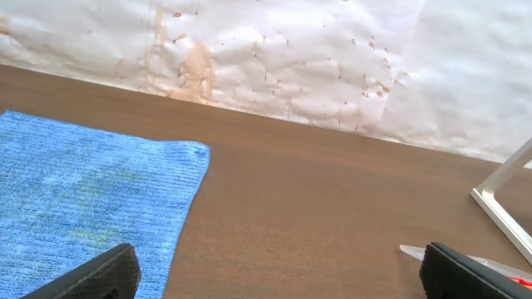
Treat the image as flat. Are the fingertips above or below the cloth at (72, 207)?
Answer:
The fingertips appear below the cloth at (72, 207) in the image.
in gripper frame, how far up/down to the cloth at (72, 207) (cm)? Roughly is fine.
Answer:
The up/down offset of the cloth at (72, 207) from the tool axis, in the gripper frame, is 11 centimeters down.
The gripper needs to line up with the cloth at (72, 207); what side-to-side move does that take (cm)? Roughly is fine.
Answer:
The lateral offset of the cloth at (72, 207) from the gripper fingertips is 22 centimeters to the left.
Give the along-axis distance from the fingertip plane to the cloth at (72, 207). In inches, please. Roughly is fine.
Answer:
Measured along the approach axis, the fingertips are short of the cloth at (72, 207) by 6 inches.
